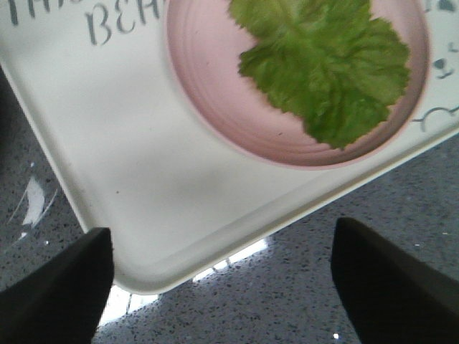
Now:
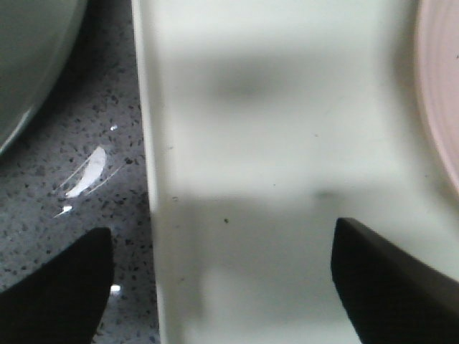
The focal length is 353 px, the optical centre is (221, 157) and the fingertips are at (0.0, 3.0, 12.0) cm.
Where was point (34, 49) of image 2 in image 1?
out of view
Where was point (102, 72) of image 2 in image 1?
[12, 136]
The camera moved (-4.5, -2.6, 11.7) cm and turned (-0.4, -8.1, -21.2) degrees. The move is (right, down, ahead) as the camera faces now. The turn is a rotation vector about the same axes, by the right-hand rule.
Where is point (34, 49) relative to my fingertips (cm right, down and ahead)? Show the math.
In image 1: out of view, so can't triangulate
Estimated depth ≈ 13.5 cm
Right of the camera = (x - centre x) · depth / focal length = (34 - 221) · 13.5 / 353 = -7.2 cm
Down from the camera = (y - centre y) · depth / focal length = (49 - 157) · 13.5 / 353 = -4.1 cm
Offset = (right, down, depth) - fingertips = (-7.2, -4.1, 13.5) - (0.0, 3.0, 12.0) = (-7.2, -7.1, 1.5) cm
Between the fingers? no
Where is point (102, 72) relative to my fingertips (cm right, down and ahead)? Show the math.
In image 1: (12, 136)
Lens distortion: small
Corrected for the turn = (12, 136) rotated by (0.4, 8.1, 21.2) degrees = (94, 74)
Parallax in x = 94 - 102 = -8 px, too small to triangulate
Estimated depth ≈ 15.1 cm
Right of the camera = (x - centre x) · depth / focal length = (102 - 221) · 15.1 / 353 = -5.1 cm
Down from the camera = (y - centre y) · depth / focal length = (72 - 157) · 15.1 / 353 = -3.6 cm
Offset = (right, down, depth) - fingertips = (-5.1, -3.6, 15.1) - (0.0, 3.0, 12.0) = (-5.1, -6.6, 3.1) cm
Between the fingers? no
